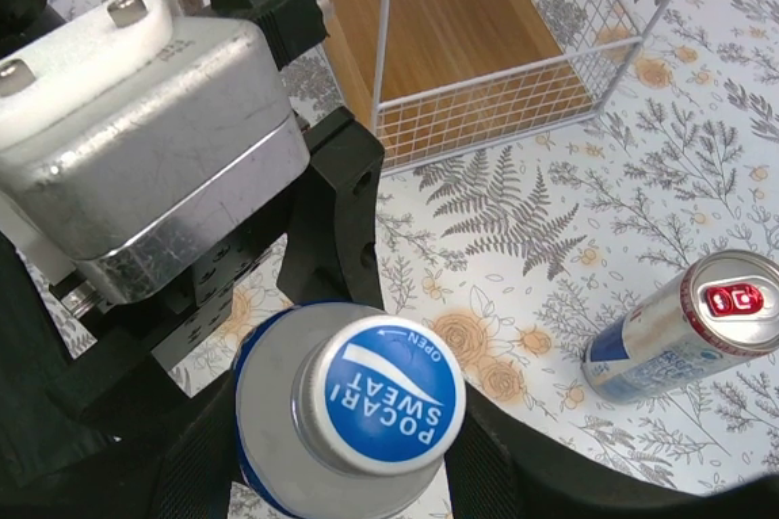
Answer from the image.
Tell me the along-axis distance from the gripper's tips to the can @ 713,319. Tell me briefly.
7.5 cm more.
If I wanted my jaws lined up with the can @ 713,319, how far would I slide sideways? Answer in a sentence.
I'd say 17.1 cm right.
